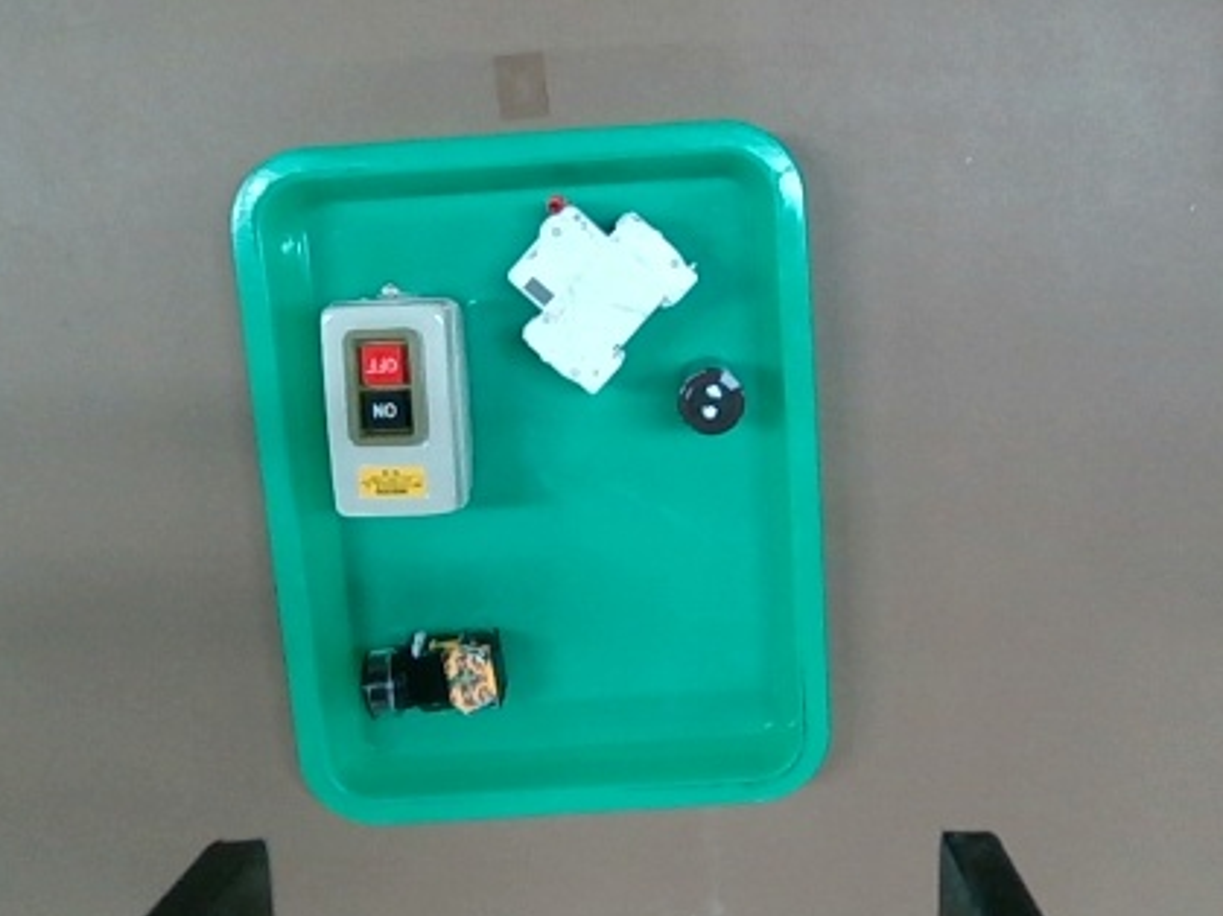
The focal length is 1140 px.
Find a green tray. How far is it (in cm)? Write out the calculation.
Location: (617, 654)
Edges: (513, 132), (555, 813)
Span in pixels = √((555 − 513)² + (813 − 132)²) = 682 px
Physical span ≈ 33.2 cm
Depth = focal length × physical span ÷ span in pixels = 1140 × 33.2 ÷ 682 = 55.5 cm
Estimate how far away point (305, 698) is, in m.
0.550
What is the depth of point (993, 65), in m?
0.530
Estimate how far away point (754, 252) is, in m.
0.542
